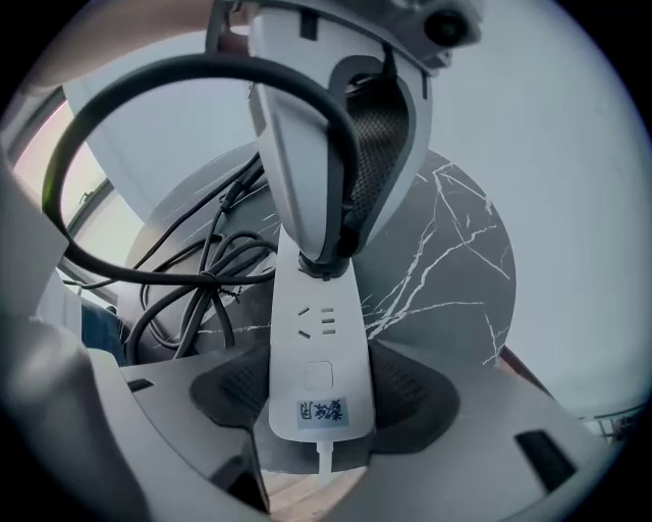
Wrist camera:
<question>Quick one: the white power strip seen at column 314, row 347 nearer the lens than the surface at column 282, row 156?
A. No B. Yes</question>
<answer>A</answer>
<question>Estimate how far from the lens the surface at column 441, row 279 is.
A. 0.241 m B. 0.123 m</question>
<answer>B</answer>
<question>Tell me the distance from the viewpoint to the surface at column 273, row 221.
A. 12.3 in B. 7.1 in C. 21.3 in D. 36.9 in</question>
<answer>B</answer>
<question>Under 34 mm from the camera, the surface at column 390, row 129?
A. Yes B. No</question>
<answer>B</answer>
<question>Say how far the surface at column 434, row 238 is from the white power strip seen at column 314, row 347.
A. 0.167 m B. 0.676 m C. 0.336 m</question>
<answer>A</answer>
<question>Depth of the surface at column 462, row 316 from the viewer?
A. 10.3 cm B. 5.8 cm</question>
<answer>A</answer>
